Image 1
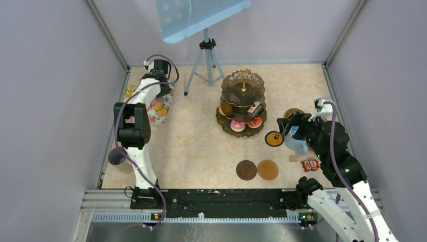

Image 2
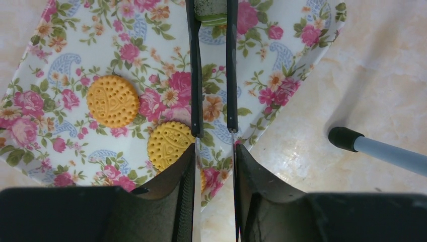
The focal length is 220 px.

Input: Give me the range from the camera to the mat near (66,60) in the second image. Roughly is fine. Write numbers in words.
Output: Twenty centimetres
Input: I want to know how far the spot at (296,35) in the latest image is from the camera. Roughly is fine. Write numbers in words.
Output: Nineteen centimetres
